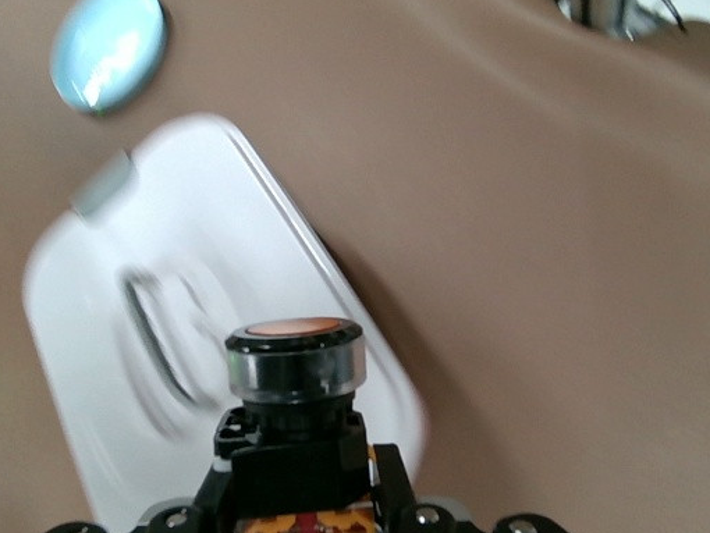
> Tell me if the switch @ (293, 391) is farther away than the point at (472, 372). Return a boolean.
False
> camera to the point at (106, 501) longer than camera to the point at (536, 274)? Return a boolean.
False
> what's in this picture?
a robot gripper with a black push button that has an orange top, above a brown surface with a white lidded container and a shiny blue round object on it.
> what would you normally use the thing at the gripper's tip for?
pressing to switch something on or off
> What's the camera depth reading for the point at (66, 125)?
0.729 metres
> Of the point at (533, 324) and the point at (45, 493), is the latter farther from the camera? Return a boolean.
True
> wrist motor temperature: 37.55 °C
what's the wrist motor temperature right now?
37.55 °C
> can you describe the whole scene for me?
the camera looks down at a brown surface with a white, rounded container or lid on the left and a glossy light blue round thing near the top left corner. black gripper parts come up from the bottom edge, with a black and silver button with an orange top between them. something shiny and metallic is partly visible in the top right corner, and the picture is a bit blurry.
